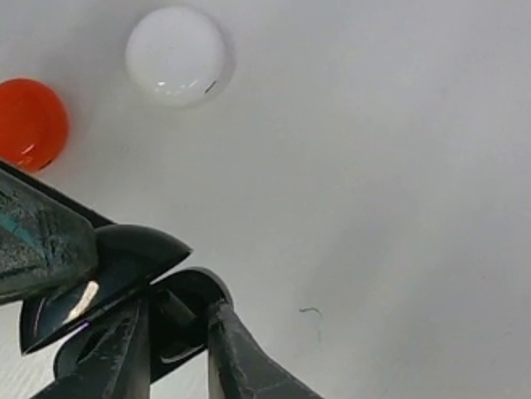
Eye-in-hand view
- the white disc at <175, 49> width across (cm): 5
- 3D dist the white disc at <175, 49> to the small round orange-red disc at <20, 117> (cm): 9
